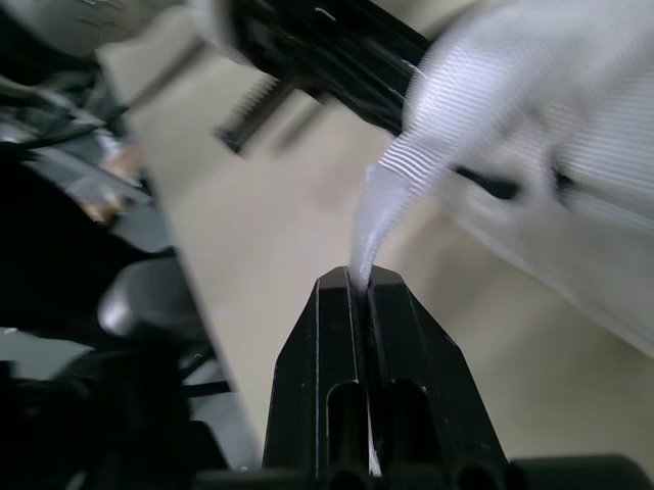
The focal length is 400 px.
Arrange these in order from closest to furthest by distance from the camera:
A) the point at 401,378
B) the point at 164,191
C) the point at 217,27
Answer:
the point at 401,378
the point at 217,27
the point at 164,191

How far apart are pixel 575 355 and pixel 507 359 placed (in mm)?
18

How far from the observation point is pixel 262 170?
0.21m

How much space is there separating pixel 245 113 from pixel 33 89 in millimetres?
149

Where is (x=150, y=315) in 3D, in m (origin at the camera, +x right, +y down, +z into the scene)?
(-0.168, 0.064, 0.369)

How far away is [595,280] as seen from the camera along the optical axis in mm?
101

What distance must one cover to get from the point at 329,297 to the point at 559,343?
0.08 m

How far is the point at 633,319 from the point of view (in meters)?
0.10

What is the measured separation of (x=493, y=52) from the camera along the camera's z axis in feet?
0.27

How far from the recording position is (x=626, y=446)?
10.0 cm

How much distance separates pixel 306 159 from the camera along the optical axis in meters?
0.20

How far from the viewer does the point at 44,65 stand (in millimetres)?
212

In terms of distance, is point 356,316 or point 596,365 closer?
point 356,316

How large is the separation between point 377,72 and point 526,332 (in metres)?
0.09

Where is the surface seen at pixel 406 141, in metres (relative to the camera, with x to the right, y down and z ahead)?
(0.017, -0.024, 0.090)

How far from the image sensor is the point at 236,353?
0.17m

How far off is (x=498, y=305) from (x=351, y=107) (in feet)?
0.28

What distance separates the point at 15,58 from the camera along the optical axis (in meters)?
0.20

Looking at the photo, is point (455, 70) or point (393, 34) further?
point (393, 34)

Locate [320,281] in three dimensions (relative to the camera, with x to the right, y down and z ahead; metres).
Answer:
(-0.002, 0.007, 0.085)

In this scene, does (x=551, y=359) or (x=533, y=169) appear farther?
(x=551, y=359)

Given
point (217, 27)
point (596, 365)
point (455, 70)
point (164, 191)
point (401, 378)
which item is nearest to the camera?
point (401, 378)

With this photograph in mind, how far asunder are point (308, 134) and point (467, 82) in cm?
12.7
